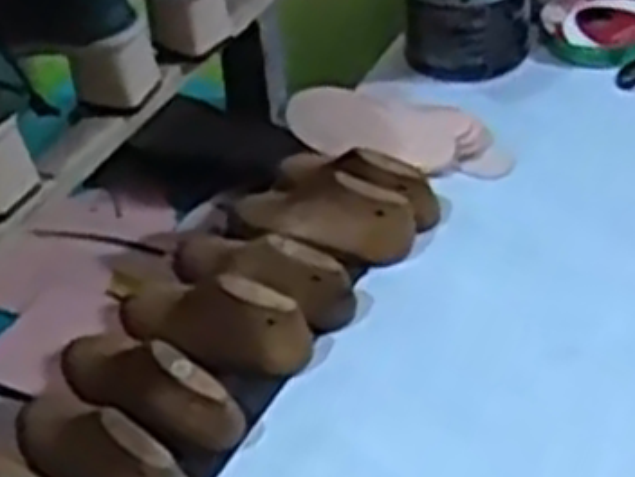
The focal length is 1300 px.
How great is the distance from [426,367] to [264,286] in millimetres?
121

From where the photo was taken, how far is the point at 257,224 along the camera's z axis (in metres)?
0.941

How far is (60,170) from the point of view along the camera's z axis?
2.910 feet

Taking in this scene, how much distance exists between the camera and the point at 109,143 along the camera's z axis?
90.9cm

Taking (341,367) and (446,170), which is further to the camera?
(446,170)

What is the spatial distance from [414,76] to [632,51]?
187 mm

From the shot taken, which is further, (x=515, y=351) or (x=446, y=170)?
(x=446, y=170)

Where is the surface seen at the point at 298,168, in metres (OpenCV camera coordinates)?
(-0.014, -0.054, 1.009)

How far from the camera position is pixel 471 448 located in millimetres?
807

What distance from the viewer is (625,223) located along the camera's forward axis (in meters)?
0.962

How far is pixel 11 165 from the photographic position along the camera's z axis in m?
0.833

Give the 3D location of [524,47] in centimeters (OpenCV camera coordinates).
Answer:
(17.9, -16.5, 110.8)

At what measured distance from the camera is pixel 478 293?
3.035 feet

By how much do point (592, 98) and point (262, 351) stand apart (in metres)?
0.388

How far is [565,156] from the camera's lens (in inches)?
39.78

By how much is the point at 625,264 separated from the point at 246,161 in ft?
1.235

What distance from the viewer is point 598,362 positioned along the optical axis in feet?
2.825

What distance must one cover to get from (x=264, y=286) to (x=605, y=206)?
0.958ft

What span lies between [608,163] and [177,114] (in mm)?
443

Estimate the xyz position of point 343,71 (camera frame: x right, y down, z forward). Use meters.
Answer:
(0.053, -0.336, 2.610)
